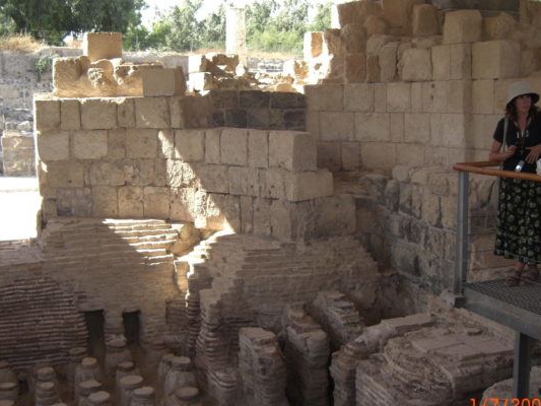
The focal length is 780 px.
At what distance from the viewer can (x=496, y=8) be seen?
1137cm

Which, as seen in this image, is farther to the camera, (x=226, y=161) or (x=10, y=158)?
(x=10, y=158)

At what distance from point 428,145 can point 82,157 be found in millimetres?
4638

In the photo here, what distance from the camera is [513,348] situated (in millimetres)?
6815

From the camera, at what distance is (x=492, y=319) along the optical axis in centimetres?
540

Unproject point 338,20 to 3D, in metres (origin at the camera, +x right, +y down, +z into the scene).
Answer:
(1.06, -2.85, 12.20)

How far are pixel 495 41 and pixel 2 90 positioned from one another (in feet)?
65.1

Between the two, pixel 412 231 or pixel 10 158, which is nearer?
pixel 412 231

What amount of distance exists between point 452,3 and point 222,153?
13.4 ft

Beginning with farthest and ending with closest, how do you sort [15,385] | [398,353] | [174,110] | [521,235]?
[174,110], [15,385], [398,353], [521,235]

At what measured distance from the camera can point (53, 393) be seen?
8557 millimetres

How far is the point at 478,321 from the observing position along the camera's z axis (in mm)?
7465

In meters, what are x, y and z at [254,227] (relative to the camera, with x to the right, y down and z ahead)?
(-0.21, 0.32, 9.88)

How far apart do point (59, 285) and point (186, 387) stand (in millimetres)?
2351

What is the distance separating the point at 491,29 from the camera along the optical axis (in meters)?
9.74

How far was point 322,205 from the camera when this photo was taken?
9595 mm

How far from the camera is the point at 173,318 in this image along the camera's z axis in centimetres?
1002

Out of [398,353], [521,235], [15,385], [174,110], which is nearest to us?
[521,235]

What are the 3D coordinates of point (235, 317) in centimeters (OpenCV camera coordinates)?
(-41, 135, 918)

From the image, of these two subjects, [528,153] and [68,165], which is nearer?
[528,153]

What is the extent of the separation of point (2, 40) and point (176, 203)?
721 inches

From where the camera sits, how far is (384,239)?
32.8 feet

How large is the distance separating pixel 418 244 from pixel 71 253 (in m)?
4.30
